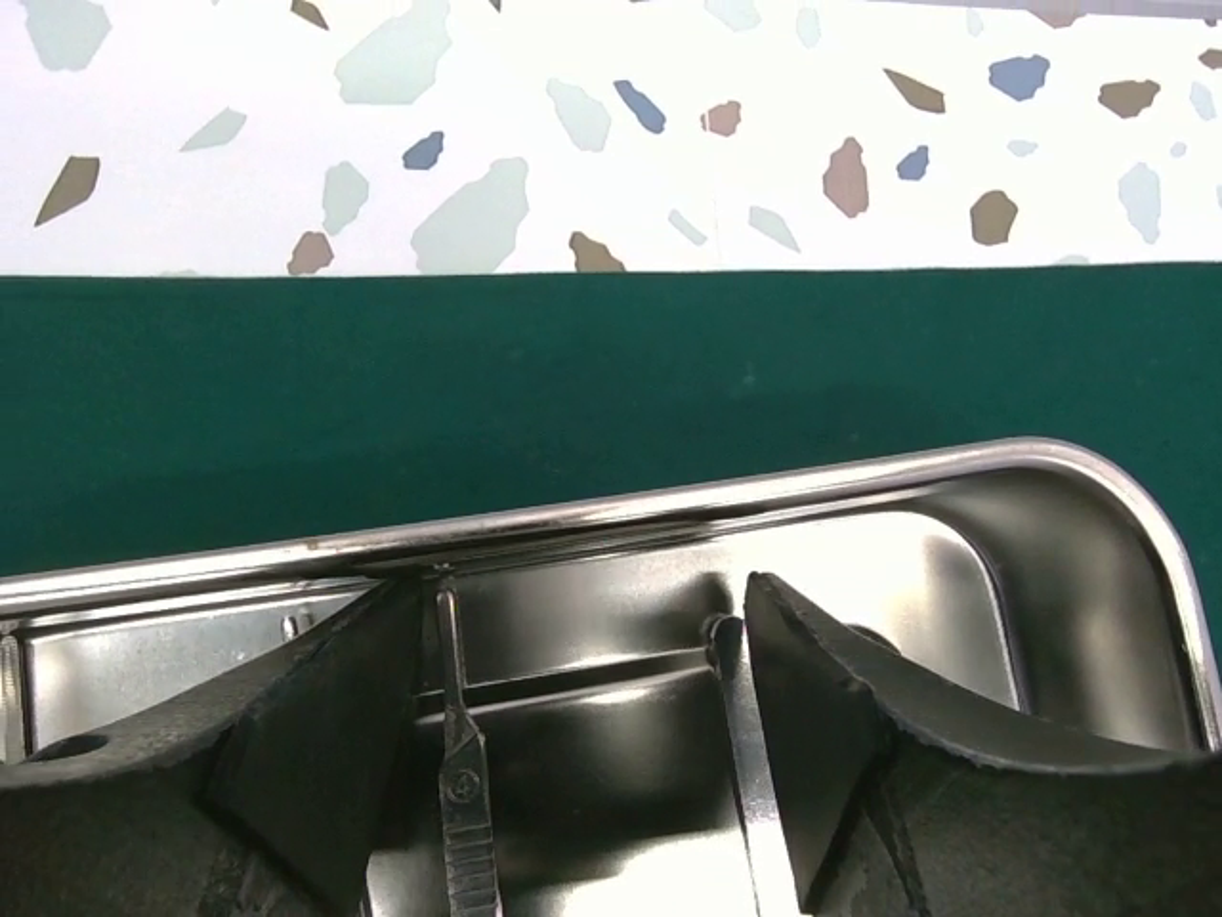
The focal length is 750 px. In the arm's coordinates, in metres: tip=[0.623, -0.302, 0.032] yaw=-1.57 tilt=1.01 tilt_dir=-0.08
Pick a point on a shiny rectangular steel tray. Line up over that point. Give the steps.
Shiny rectangular steel tray: pixel (1016, 564)
Where the gripper would land: (579, 587)
Error right in the image ≈ 0.093 m
Error up in the image ≈ 0.005 m
Image right, in the arm's axes = (cos(yaw), sin(yaw)) = (cos(-1.57), sin(-1.57)) = (0.001, -1.000)
Image up, in the arm's axes = (-sin(yaw), cos(yaw)) = (1.000, 0.001)
Move = error right × image right + error up × image up = 0.093 × (0.001, -1.000) + 0.005 × (1.000, 0.001) = (0.005, -0.093) m
Target = tip + move = (0.623, -0.302) + (0.005, -0.093) = (0.628, -0.395) m
Distance to move = √(0.005² + (-0.093)²) = 0.093 m
Already lined up (within 0.02 m)? 0.093 ≥ 0.02, so no
